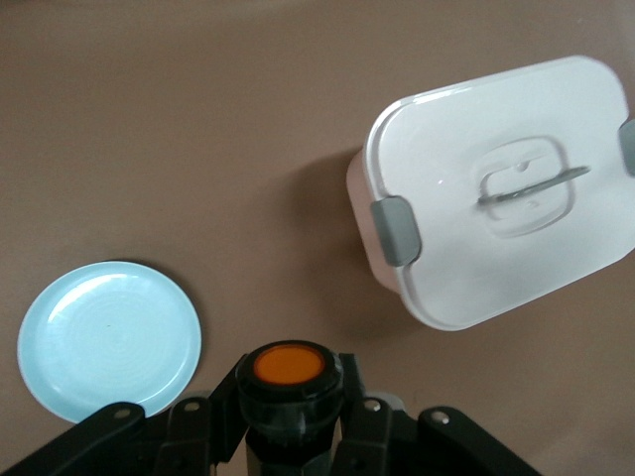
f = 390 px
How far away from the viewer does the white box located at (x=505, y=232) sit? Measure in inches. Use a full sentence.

The distance from the camera to the white box located at (x=505, y=232) is 15.6 in.

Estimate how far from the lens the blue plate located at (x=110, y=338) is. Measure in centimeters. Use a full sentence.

Measured from the camera, the blue plate located at (x=110, y=338) is 43.6 cm away.

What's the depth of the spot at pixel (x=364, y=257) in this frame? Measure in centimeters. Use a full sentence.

The spot at pixel (x=364, y=257) lies at roughly 51.9 cm from the camera.

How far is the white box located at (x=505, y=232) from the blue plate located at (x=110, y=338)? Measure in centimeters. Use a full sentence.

Measured point to point, the white box located at (x=505, y=232) and the blue plate located at (x=110, y=338) are 44.9 cm apart.

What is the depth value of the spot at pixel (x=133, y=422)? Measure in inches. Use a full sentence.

The spot at pixel (x=133, y=422) sits 4.1 in from the camera.

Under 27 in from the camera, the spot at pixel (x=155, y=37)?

Yes.

